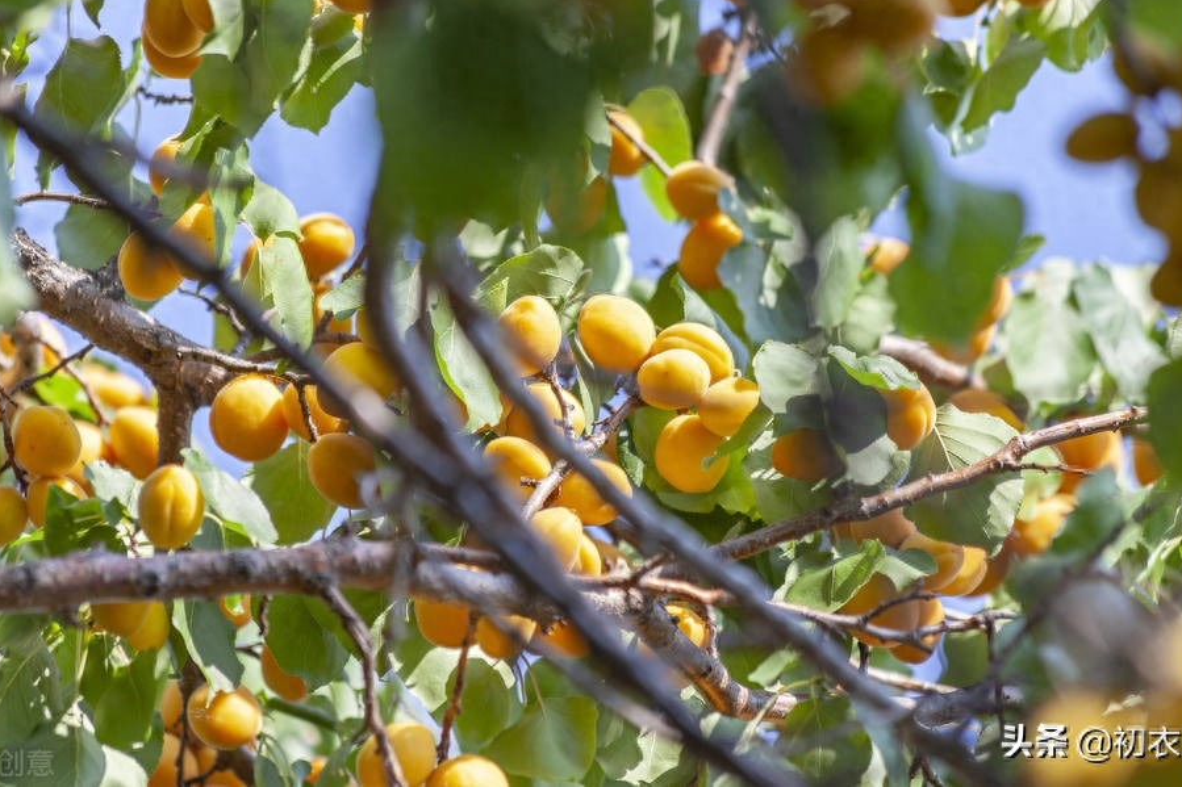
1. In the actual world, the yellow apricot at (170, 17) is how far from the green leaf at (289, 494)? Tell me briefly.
approx 29 cm
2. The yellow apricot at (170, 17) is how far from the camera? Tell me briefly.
The camera is 126 cm from the yellow apricot at (170, 17).
